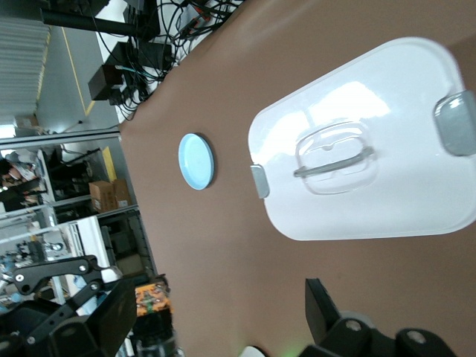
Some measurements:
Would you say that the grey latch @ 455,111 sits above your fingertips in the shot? Yes.
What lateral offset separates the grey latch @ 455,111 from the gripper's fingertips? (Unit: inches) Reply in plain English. 9.4in to the right, more or less.
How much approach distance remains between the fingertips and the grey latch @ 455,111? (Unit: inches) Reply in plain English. About 5.8in along the axis.
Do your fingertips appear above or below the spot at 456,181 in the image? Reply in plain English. The fingertips appear below the spot at 456,181 in the image.
